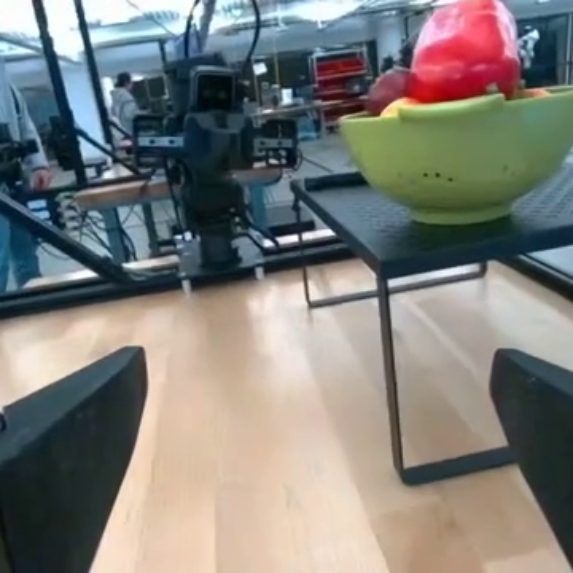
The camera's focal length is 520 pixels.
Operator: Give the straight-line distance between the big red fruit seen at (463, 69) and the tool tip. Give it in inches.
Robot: 8.7in.
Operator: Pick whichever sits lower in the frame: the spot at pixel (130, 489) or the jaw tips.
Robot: The spot at pixel (130, 489).
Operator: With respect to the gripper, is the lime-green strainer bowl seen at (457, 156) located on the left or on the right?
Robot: Right.
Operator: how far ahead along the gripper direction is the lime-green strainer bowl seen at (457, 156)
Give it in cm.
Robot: 18.4cm.
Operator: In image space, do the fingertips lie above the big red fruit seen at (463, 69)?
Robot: No.
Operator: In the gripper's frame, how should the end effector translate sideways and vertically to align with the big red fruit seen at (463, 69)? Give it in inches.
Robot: Right: 3.4in, up: 2.6in.
